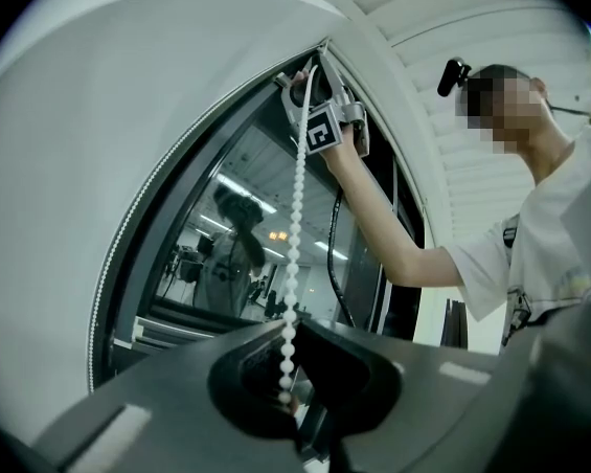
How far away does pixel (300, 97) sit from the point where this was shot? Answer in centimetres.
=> 19.2 cm.
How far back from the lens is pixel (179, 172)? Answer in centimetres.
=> 21.3 cm.
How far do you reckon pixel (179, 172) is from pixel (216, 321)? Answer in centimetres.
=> 26.6 cm.
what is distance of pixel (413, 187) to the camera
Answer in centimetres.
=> 116.7 cm.
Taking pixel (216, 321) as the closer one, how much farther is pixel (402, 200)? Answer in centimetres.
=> 108.2 cm.
